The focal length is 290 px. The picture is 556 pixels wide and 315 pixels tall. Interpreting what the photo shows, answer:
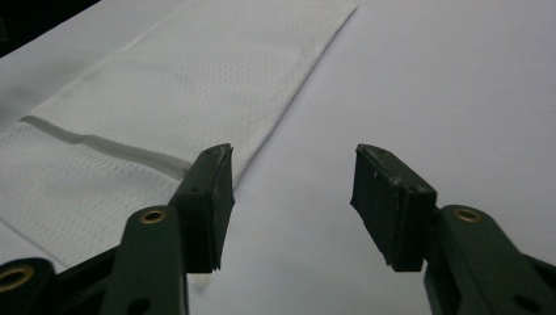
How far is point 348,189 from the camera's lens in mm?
181

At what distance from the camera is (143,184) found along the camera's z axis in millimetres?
218

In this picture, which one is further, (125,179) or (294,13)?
(294,13)

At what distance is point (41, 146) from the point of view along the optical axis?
27.8 cm

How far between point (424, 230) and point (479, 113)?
17.1cm

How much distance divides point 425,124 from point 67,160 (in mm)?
301

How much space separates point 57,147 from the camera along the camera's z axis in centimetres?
27.1

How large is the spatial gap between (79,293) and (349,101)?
0.217 meters

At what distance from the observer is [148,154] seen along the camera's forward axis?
240mm

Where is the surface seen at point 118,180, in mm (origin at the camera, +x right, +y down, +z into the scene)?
(-127, 19, 226)

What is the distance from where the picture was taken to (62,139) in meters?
0.279

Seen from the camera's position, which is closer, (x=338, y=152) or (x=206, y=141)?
(x=338, y=152)

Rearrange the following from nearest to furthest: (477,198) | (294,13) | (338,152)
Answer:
(477,198) < (338,152) < (294,13)

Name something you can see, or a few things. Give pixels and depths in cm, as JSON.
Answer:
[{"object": "bag", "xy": [163, 85], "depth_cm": 31.3}]

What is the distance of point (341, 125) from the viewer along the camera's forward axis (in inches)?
8.66

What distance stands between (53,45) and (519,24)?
655mm

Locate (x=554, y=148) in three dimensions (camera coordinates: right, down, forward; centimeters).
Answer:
(16.5, -0.5, 16.9)

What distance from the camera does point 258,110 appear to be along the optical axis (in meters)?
0.252
